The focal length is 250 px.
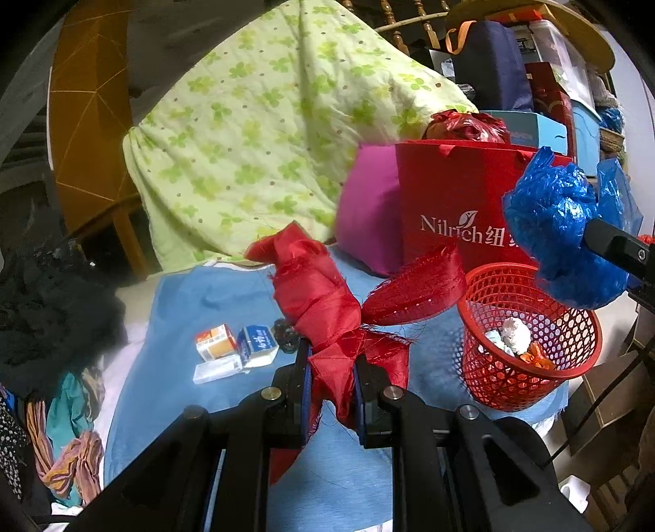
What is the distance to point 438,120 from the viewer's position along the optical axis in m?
0.49

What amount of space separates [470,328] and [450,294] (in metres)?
0.17

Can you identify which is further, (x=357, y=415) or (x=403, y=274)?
(x=403, y=274)

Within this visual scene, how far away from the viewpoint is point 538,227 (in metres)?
0.10

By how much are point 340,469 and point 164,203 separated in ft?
3.65

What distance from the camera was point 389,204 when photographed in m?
0.56

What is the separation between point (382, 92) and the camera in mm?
619

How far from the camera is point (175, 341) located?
57.1 centimetres

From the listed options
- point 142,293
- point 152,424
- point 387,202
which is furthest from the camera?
point 142,293

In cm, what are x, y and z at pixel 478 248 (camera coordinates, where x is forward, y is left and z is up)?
(38.5, -26.9, 5.6)

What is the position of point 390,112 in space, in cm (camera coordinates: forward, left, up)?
(64.1, -20.1, 52.4)

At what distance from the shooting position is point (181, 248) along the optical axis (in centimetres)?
104.8

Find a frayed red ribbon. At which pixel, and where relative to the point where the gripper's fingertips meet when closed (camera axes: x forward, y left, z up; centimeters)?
(324, 295), offset (-1.6, 0.1, 2.8)

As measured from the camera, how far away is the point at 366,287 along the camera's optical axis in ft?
2.00

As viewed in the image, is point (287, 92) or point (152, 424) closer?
point (152, 424)

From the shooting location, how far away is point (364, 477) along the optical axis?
232mm

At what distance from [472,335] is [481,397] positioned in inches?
4.76

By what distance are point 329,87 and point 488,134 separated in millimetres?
606
